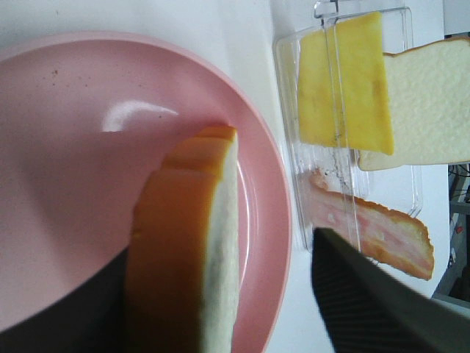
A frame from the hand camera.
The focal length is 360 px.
(1) Quick check: fingertips to the yellow cheese slice at x=368, y=124, along the approach axis, how far in mm? Roughly is fine.
Solution: Approx. 112 mm.
(2) Quick check: fingertips to the bread slice at x=428, y=76, along the approach axis, how far in mm? Roughly is fine.
Solution: Approx. 199 mm.
(3) Quick check: fingertips to the bacon strip, along the approach axis, how far in mm? Roughly is fine.
Solution: Approx. 100 mm.
(4) In the wrist camera image, does the gripper need to move up or down to point straight at the yellow cheese slice at x=368, y=124?
Solution: Head up to aim at the yellow cheese slice at x=368, y=124.
(5) Can you see if the bread slice at x=428, y=76 is left of the fingertips?
Solution: no
(6) Please check if the fingers are aligned to the bacon strip within 50 mm.
Solution: no
